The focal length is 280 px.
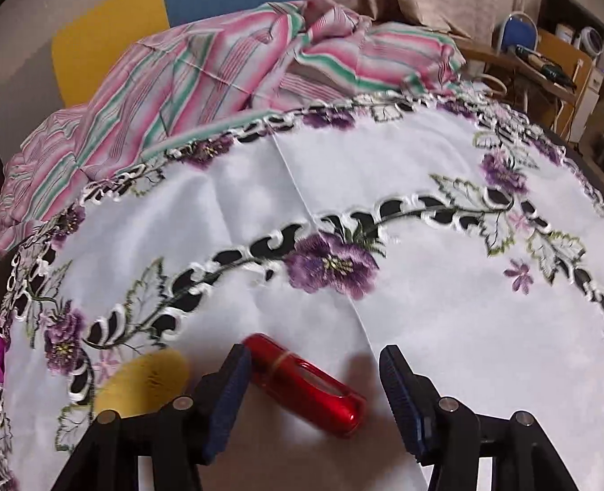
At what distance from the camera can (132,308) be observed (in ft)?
0.57

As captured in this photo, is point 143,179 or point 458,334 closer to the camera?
point 458,334

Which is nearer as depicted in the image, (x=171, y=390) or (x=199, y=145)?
(x=171, y=390)

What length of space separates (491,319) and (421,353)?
0.186ft

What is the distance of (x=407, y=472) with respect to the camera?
0.10 meters

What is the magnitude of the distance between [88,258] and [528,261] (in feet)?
1.27

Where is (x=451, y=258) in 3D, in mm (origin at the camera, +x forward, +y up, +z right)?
(172, -6, 104)

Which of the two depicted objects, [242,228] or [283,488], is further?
[242,228]

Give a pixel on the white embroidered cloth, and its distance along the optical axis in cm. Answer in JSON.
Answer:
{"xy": [405, 322], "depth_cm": 14.9}

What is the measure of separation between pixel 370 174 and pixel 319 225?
0.07m

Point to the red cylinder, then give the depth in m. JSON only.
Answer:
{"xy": [304, 385], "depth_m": 0.115}

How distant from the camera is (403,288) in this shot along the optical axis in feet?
0.53

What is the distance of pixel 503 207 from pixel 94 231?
0.40 m

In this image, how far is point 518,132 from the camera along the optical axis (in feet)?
0.91

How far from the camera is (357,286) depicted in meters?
0.17

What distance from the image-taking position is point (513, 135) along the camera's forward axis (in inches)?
10.75

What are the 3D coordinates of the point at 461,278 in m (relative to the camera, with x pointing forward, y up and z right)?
(0.162, -0.020, 0.107)

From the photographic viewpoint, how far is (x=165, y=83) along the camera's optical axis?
385 mm

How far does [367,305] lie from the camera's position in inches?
6.24
